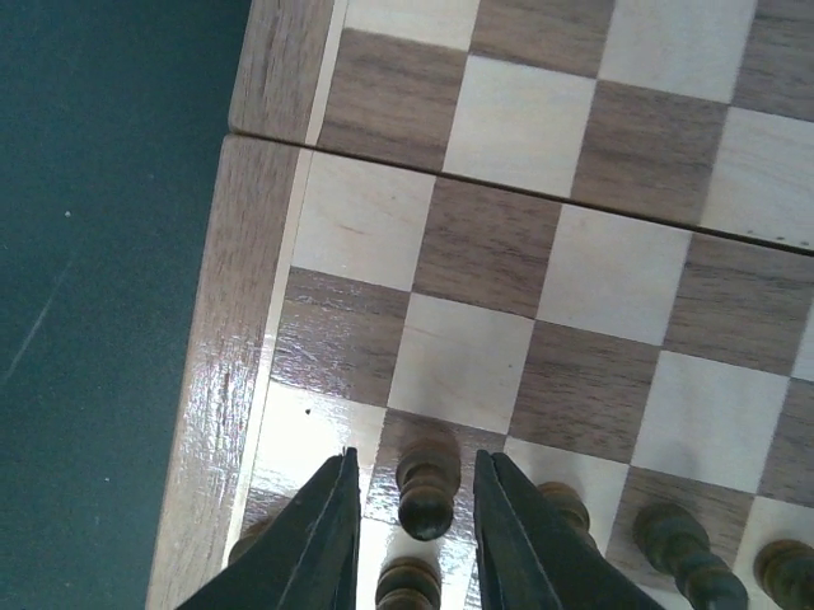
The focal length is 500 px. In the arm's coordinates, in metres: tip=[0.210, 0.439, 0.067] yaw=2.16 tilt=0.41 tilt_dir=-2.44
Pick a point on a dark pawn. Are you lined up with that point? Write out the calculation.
Dark pawn: pixel (427, 473)
Going straight down, the gripper lands at: (420, 438)
Gap right in the picture ≈ 0.002 m
Gap up in the picture ≈ -0.005 m
Picture right, in the arm's axes = (cos(yaw), sin(yaw)) = (cos(2.16), sin(2.16)) = (-0.556, 0.831)
Picture up, in the arm's axes = (-sin(yaw), cos(yaw)) = (-0.831, -0.556)
Move = gap right × picture right + gap up × picture up = 0.002 × (-0.556, 0.831) + (-0.005) × (-0.831, -0.556) = (0.003, 0.004) m
Goal = tip + move = (0.210, 0.439) + (0.003, 0.004) = (0.213, 0.443) m
Distance to move = √(0.003² + 0.004²) = 0.005 m
Lined up (within 0.02 m)? 0.005 < 0.02, so yes
